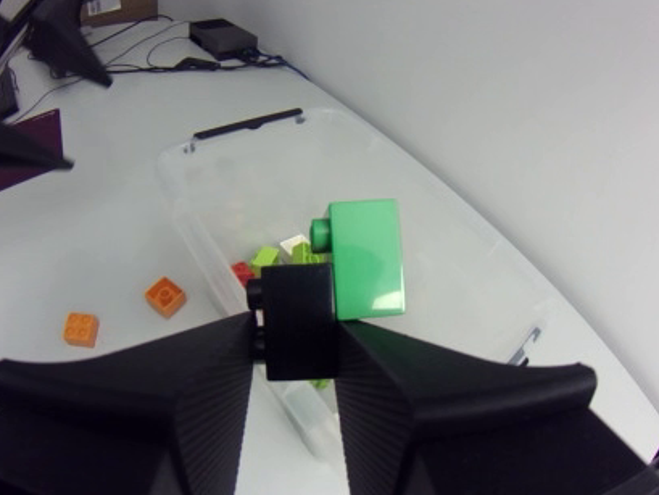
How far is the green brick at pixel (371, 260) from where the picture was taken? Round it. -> 10 cm
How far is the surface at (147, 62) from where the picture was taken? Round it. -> 78 cm
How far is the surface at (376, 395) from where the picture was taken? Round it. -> 6 cm
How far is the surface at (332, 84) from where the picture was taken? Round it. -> 76 cm
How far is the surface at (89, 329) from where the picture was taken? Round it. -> 31 cm
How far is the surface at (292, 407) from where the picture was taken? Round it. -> 17 cm
